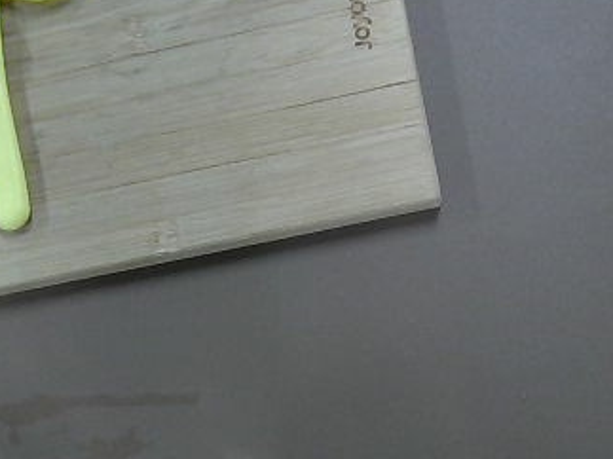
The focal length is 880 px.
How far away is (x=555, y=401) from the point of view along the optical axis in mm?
428

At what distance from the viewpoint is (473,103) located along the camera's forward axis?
461 mm

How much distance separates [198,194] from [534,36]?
0.635 feet

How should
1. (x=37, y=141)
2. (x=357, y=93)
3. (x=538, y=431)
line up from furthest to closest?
(x=37, y=141)
(x=357, y=93)
(x=538, y=431)

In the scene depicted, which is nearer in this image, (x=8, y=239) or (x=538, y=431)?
(x=538, y=431)

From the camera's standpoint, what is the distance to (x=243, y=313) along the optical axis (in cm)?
46.8

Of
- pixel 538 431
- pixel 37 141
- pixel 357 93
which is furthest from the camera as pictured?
pixel 37 141

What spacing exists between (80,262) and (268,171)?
0.111 m

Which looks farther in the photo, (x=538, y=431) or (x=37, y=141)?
(x=37, y=141)

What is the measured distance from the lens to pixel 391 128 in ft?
1.478

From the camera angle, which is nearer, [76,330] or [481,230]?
[481,230]

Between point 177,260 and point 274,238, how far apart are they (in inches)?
2.26

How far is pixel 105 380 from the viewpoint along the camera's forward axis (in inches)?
18.82

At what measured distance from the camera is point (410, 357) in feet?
1.465

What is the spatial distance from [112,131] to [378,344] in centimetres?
18.0

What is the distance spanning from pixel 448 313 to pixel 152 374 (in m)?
0.161

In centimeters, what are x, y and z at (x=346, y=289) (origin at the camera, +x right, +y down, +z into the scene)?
(2.1, 3.1, 45.9)

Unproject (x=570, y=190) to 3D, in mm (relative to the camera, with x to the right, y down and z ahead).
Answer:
(135, -20, 444)

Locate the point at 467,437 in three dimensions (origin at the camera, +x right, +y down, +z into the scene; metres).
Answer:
(0.082, 0.105, 0.434)

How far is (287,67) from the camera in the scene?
467 mm

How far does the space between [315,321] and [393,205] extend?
0.241ft

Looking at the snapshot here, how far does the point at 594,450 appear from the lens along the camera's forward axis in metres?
0.421

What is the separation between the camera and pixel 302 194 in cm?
45.5
